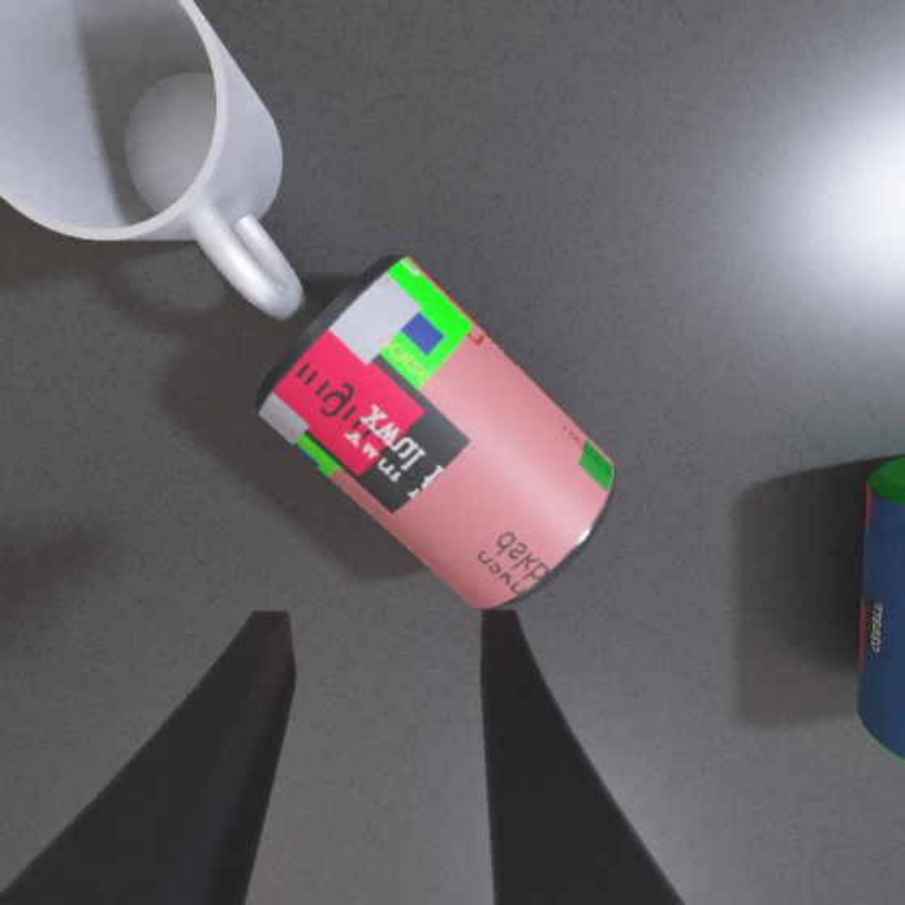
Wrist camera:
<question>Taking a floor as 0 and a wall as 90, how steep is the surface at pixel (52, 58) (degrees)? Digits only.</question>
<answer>86</answer>
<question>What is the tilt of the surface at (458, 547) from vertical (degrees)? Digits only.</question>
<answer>64</answer>
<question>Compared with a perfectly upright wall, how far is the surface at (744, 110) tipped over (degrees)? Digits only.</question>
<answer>90</answer>
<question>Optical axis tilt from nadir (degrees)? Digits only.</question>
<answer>14</answer>
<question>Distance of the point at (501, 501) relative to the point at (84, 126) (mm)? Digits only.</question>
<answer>186</answer>
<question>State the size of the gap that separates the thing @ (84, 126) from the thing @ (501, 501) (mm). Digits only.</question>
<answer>7</answer>
